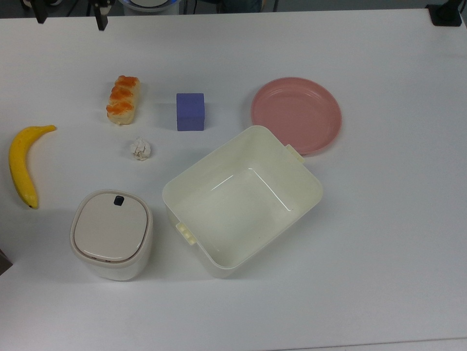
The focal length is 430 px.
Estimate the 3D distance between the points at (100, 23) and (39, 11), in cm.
9.3
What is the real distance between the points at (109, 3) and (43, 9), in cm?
11.9
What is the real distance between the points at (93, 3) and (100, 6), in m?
0.012
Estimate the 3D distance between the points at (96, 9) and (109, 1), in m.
0.027
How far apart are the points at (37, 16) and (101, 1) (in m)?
0.106
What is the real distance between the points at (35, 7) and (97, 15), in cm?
9.0
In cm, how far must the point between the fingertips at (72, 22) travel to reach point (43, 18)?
4.3
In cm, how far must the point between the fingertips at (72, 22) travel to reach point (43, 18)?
4.3
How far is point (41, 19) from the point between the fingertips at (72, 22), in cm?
4.4
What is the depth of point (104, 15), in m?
0.590
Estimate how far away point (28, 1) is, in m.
0.599
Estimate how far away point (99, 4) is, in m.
0.570
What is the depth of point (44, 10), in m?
0.624
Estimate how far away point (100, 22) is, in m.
0.599
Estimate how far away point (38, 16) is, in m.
0.612
